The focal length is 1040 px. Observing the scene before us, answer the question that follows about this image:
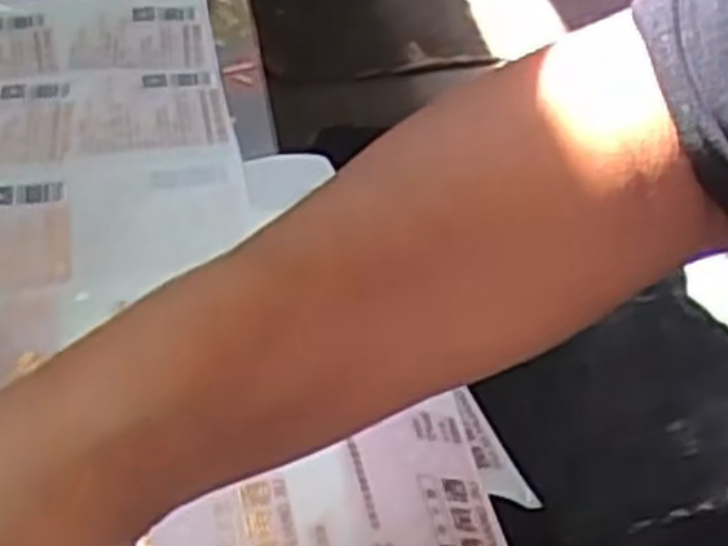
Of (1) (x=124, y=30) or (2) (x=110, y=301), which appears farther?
(1) (x=124, y=30)

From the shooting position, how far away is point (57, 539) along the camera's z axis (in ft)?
0.609

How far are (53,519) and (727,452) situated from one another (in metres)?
0.941

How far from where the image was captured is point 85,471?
0.633ft

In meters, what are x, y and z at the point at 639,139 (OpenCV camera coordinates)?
(0.075, -0.037, 0.296)

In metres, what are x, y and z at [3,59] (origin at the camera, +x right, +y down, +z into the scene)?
(-0.186, -0.110, 0.520)

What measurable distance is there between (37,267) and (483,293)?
0.723ft

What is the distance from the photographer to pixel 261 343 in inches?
9.02

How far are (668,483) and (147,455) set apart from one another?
87.0 cm

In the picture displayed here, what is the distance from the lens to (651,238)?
12.42 inches

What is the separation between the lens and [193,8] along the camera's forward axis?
22.37 inches

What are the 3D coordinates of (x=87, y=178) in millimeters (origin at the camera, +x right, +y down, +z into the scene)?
(-126, -43, 460)

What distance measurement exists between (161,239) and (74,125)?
0.280 feet

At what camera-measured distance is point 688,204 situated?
1.042 feet

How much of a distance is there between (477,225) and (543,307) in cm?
3.5

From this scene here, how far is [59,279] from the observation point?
420 millimetres

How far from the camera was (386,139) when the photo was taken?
29.8 centimetres

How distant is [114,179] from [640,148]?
24.9cm

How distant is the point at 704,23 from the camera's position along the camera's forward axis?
29.6 centimetres

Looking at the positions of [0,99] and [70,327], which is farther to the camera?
[0,99]

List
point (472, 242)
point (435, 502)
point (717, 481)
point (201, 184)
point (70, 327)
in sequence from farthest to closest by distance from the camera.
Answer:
point (717, 481) → point (201, 184) → point (70, 327) → point (435, 502) → point (472, 242)

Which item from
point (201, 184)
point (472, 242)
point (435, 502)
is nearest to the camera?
point (472, 242)

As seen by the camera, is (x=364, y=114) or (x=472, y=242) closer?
(x=472, y=242)
